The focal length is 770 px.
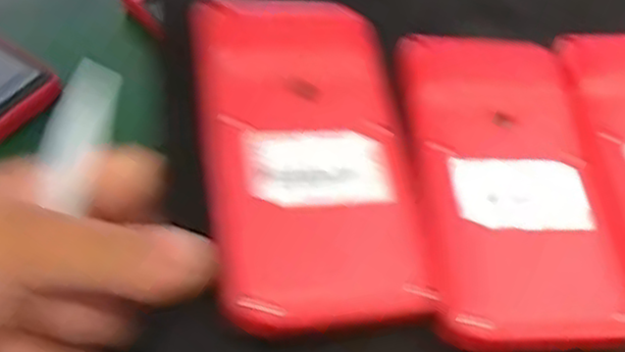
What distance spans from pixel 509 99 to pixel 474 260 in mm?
69

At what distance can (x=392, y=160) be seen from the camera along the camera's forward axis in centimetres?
25.9

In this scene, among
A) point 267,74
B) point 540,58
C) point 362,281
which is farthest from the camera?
point 540,58

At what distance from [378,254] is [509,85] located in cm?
9.0

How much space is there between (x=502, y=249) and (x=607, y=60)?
10.1 centimetres

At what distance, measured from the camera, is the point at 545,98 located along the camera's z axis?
0.280 m

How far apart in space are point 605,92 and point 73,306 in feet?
0.660

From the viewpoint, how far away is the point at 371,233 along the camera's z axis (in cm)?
24.3

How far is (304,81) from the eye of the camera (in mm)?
263

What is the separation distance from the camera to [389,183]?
25.4 cm

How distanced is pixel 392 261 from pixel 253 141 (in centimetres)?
5.8

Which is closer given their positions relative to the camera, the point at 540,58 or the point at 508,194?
the point at 508,194

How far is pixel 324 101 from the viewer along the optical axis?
0.863 feet

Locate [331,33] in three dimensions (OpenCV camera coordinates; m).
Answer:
(0.007, -0.052, 0.275)

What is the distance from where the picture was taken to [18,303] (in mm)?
226

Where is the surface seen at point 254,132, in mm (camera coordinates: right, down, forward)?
(-18, -14, 248)

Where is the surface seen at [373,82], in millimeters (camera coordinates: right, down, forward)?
(22, -34, 272)

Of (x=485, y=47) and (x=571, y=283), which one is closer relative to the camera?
(x=571, y=283)

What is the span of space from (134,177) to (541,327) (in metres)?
0.143

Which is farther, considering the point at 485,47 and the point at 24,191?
the point at 485,47

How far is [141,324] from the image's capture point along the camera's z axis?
246mm

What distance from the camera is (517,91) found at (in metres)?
0.281

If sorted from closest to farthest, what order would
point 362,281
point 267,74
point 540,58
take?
point 362,281 → point 267,74 → point 540,58
